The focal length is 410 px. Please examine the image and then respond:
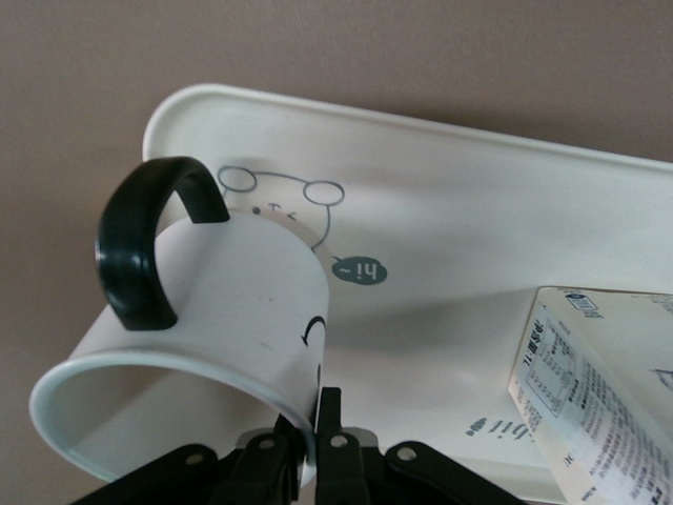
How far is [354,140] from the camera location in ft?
0.60

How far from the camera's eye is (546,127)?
7.03 inches

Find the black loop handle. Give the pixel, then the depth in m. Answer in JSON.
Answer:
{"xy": [130, 250], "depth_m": 0.103}

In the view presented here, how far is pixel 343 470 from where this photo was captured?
0.10 m

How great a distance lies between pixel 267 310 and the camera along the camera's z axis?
13.3 centimetres

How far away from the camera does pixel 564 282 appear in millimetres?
207

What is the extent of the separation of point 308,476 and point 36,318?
0.637ft

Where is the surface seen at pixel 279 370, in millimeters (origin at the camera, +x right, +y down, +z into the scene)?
(-18, 34, 121)

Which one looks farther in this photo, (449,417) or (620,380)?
(449,417)

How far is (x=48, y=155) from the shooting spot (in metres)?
0.19

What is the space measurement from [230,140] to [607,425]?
196 mm

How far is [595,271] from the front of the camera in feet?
0.67

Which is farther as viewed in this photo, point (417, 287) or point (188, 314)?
point (417, 287)

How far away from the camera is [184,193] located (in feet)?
0.48

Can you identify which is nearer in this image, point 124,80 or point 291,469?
point 291,469

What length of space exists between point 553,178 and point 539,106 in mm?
33

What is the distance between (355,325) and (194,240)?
10.5 cm

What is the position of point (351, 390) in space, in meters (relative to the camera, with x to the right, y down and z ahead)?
(0.007, 0.080, 0.242)
